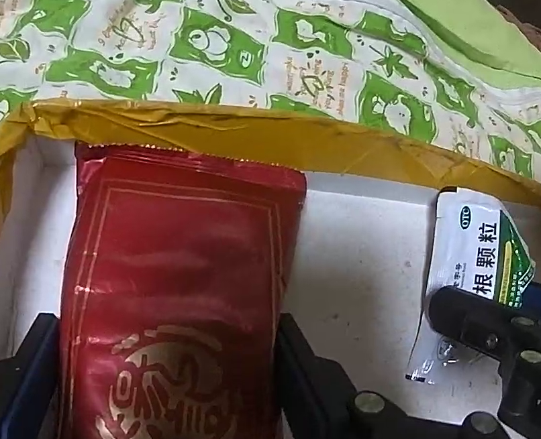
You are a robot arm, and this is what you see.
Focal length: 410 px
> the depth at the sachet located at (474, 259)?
16.2 centimetres.
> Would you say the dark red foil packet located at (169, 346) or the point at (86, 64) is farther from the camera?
The point at (86, 64).
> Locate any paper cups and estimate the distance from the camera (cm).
Paper cups not found.
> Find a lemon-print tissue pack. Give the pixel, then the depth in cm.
Not in the image.
